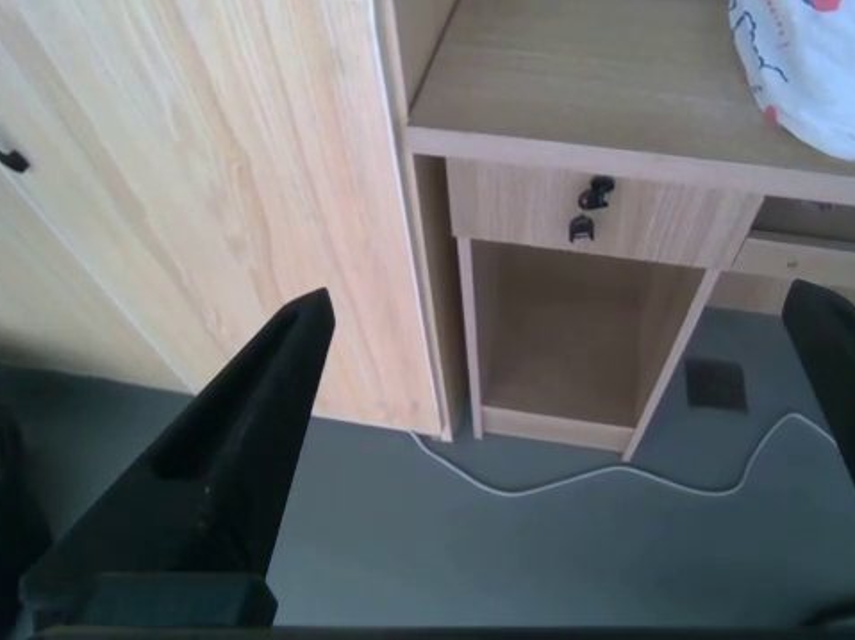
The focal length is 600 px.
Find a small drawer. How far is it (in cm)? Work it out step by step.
Position in the image: (677, 223)
Edge pixels: (450, 198), (746, 231)
Size in the image = √((746 - 450)² + (231 - 198)²) = 298 px
Real size ≈ 29.4 cm
Depth = focal length · real size / size in the image = 600 · 29.4 / 298 = 59.2 cm
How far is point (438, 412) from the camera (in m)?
0.99
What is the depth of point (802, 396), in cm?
120.2
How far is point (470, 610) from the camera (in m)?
0.98
